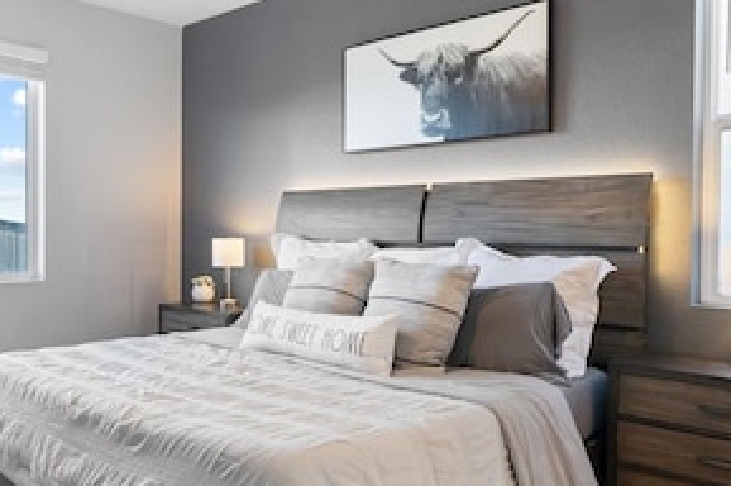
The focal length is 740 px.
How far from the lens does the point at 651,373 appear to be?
2986 millimetres

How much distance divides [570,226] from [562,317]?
1.82 feet

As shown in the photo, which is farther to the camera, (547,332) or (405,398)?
(547,332)

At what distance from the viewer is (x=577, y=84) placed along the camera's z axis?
3.68 metres

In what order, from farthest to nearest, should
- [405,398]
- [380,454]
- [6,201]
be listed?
[6,201] → [405,398] → [380,454]

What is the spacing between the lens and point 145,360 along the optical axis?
2970 mm

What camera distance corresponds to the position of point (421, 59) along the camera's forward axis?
13.6 feet

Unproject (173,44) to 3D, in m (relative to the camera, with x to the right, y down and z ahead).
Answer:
(-1.48, -1.51, 5.47)

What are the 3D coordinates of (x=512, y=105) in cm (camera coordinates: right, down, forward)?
(68, -67, 384)

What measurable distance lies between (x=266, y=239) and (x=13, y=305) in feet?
5.69

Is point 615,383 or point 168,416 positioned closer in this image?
point 168,416

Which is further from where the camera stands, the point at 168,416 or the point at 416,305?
the point at 416,305

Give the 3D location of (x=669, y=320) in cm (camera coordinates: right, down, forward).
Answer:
(124, 33, 341)

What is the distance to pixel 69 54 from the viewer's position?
4740 millimetres

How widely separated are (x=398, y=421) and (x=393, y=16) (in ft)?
8.98

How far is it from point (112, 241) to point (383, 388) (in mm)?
3035

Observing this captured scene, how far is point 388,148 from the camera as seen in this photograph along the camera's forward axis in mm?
4294

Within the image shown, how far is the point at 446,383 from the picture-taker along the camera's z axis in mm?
2824

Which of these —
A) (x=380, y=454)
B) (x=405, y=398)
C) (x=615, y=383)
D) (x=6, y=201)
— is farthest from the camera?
(x=6, y=201)

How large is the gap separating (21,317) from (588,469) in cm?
347

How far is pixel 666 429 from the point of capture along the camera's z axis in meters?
2.96

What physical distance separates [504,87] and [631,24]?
604mm

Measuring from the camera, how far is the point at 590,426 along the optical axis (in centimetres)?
310
